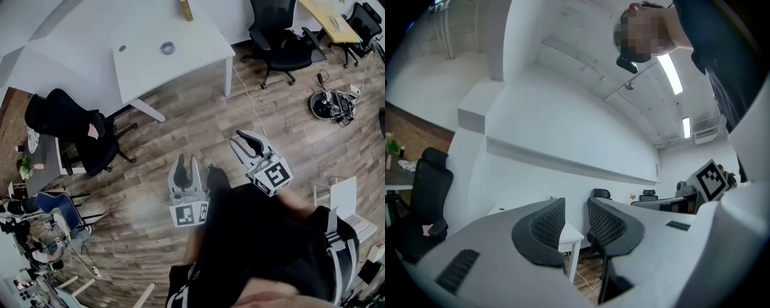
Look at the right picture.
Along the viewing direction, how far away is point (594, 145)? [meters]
Approx. 1.51 m.

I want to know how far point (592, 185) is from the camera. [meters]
Approx. 1.50 m.

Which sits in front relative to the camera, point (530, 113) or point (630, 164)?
Point (530, 113).

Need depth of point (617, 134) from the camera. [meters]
Approx. 1.99 m.

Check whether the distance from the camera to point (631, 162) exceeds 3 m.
No.

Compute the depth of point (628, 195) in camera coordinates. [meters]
Approx. 2.02 m.

